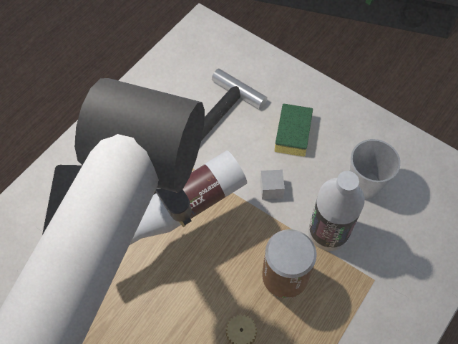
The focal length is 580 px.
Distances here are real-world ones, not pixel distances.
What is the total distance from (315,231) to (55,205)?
1.431 feet

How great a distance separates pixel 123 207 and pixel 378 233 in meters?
0.56

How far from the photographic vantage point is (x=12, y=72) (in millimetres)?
2036

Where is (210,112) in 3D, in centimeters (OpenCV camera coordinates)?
(-3.3, -10.7, 105.5)

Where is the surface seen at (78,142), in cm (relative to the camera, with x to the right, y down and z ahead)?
(-14.9, -2.9, 57.9)

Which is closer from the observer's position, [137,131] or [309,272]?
[137,131]

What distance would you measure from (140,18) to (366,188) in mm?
1442

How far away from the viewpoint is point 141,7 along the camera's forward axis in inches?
85.65

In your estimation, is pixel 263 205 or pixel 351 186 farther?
pixel 263 205

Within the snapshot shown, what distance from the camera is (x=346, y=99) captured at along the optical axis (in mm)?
1097

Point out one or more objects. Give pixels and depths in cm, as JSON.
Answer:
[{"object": "cup", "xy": [374, 165], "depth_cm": 100.1}, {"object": "can", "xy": [288, 263], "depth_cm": 83.0}]

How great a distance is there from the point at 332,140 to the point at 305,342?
1.196 feet

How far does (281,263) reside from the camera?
2.724ft

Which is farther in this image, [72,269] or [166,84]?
[166,84]

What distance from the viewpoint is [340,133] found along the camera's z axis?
1.06 m

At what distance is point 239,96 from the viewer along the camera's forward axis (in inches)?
42.58

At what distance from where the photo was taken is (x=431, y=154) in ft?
3.41

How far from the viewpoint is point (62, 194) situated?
1.00 meters
